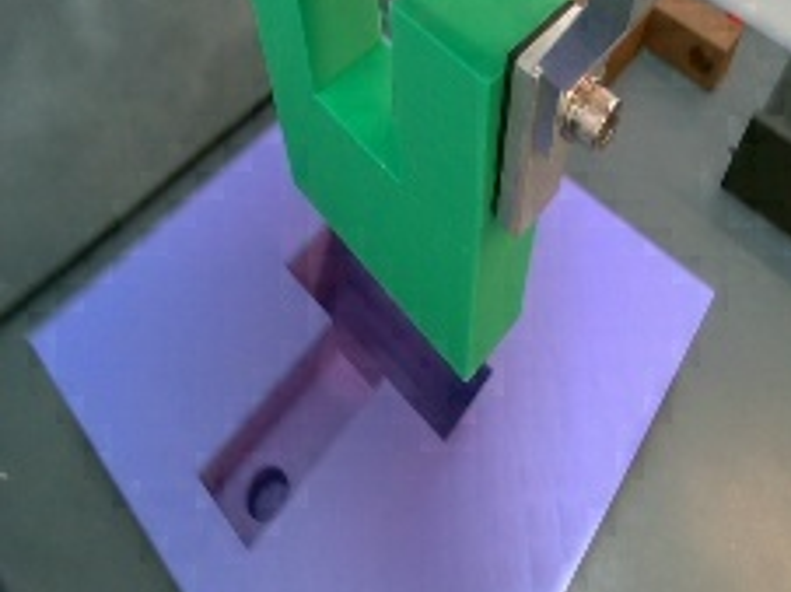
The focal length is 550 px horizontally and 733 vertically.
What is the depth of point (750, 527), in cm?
26.9
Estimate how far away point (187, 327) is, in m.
0.252
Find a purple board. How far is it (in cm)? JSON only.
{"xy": [411, 565], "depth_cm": 20.7}
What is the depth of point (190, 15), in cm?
36.2
